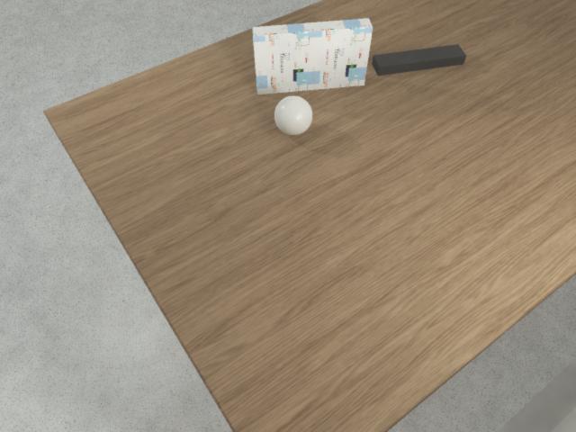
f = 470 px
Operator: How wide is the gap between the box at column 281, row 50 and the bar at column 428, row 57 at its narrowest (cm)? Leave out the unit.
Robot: 2.8
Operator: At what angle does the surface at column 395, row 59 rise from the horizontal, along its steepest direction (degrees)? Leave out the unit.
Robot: 1
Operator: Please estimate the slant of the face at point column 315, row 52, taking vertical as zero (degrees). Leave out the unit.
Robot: 0
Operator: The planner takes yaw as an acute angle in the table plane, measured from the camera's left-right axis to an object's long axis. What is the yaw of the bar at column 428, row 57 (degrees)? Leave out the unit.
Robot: 11
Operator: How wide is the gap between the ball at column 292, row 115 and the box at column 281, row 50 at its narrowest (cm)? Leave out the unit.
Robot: 6.1
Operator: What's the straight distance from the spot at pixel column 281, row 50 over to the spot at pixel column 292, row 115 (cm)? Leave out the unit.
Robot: 11.5
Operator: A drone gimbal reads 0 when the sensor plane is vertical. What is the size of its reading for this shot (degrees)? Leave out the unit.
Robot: 53
